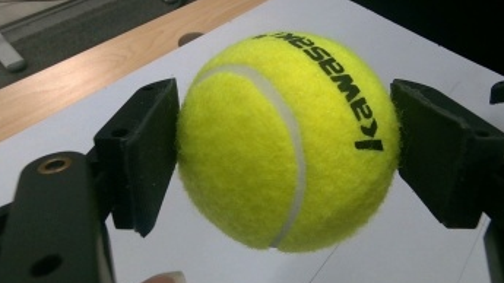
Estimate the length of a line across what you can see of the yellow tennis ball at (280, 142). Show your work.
Physical span: about 5.5 cm
Endpoints: (178, 142), (398, 142)
Apparent span = 398 - 178 = 220 px
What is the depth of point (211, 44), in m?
0.427
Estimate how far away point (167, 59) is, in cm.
40.2
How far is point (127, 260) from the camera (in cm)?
24.8
